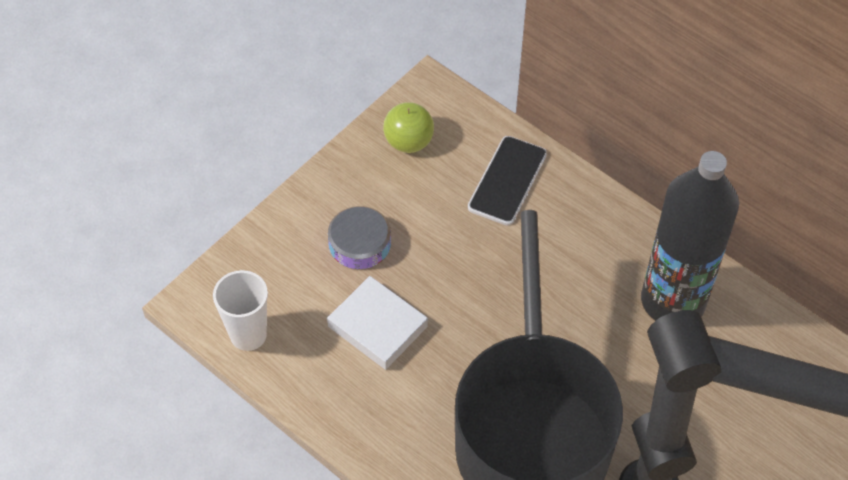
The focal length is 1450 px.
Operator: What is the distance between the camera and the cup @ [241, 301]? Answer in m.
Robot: ~1.88 metres
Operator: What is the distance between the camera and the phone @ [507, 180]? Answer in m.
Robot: ~2.03 metres
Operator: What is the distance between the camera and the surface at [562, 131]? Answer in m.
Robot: ~2.55 metres
